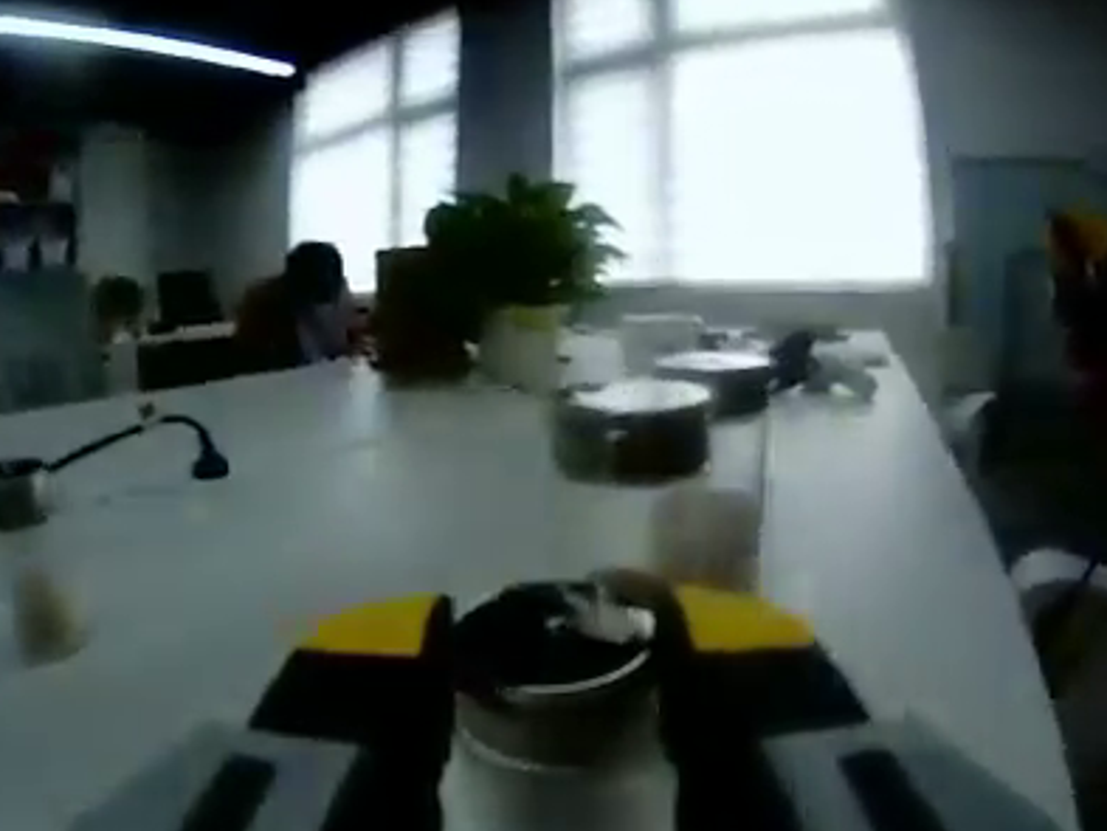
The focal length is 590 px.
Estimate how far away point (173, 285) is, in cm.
286.0
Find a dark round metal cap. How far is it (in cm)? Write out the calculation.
Position in the image: (635, 429)
Opposite edges: (553, 430), (708, 430)
Apparent size = 708 - 553 = 155 px
True size ~ 5.0 cm
Depth = focal length * true size / apparent size = 590 * 5.0 / 155 = 19.0 cm
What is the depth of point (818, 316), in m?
2.291
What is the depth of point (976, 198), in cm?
164.5
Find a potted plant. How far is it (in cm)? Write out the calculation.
Position in the image: (522, 252)
Opposite edges: (471, 337), (551, 181)
Apparent size = sqrt((551 - 471)**2 + (337 - 181)**2) = 175 px
True size ~ 31.4 cm
Depth = focal length * true size / apparent size = 590 * 31.4 / 175 = 105.9 cm
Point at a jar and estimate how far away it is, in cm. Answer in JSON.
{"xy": [728, 556], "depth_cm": 23.9}
